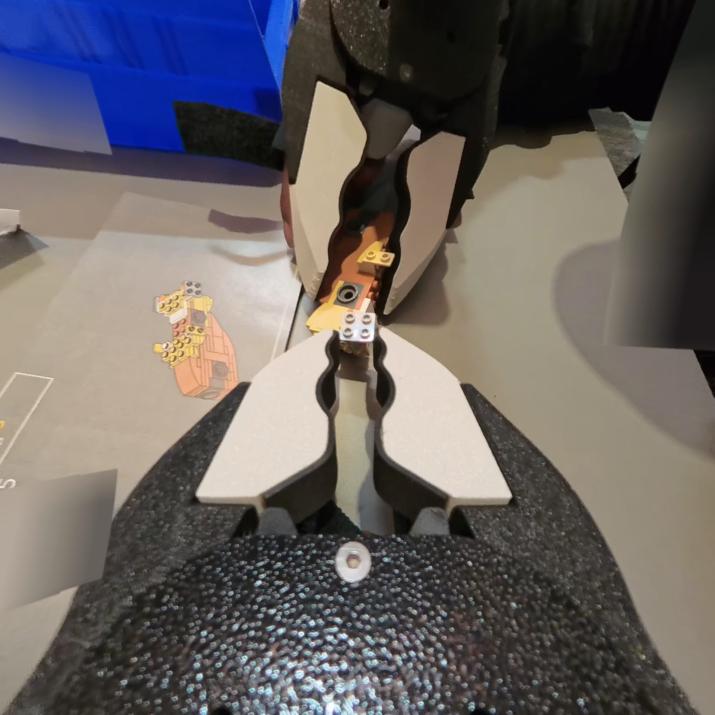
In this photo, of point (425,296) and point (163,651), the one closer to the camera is point (163,651).
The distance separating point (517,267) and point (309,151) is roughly 16.2 cm.
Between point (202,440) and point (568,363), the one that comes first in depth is point (202,440).
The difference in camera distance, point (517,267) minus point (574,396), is 3.7 cm.
